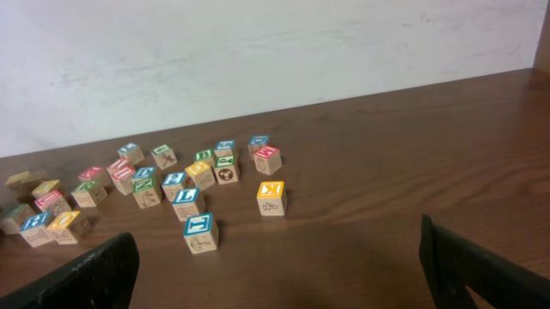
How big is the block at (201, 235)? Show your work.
Actual size ≈ 4.2 cm
Opposite edges: (196, 215), (206, 252)
Apparent size = √((206 - 196)² + (252 - 215)²) = 38 px
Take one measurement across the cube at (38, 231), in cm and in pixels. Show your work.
Actual size ≈ 3.9 cm
Opposite edges: (33, 216), (42, 244)
Apparent size = √((42 - 33)² + (244 - 216)²) = 29 px
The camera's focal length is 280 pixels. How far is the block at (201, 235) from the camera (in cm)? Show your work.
Depth = focal length · actual size / apparent size = 280 · 4.2 / 38 = 30.9 cm
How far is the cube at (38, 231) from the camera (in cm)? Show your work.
Depth = focal length · actual size / apparent size = 280 · 3.9 / 29 = 37.7 cm
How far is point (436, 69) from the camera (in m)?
0.59
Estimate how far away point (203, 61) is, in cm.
56.4
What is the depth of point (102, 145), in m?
0.62
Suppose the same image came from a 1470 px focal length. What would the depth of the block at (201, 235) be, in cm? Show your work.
Depth = focal length · actual size / apparent size = 1470 · 4.2 / 38 = 162.5 cm
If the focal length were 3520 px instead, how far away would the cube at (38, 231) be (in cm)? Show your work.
Depth = focal length · actual size / apparent size = 3520 · 3.9 / 29 = 473.4 cm
